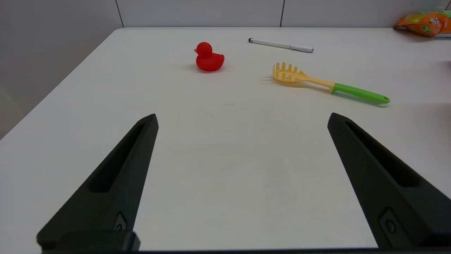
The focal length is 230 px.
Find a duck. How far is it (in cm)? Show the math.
Position in the image: (209, 58)
Endpoints: (195, 49), (219, 68)
Size in pixels = sqrt((219 - 195)^2 + (68 - 49)^2) = 31 px
Actual size: about 5.2 cm
Distance from the camera = focal length * actual size / size in pixels = 230 * 5.2 / 31 = 38.6 cm
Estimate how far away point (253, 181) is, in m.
0.23
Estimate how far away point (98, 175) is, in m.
0.08
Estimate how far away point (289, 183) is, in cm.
22.6
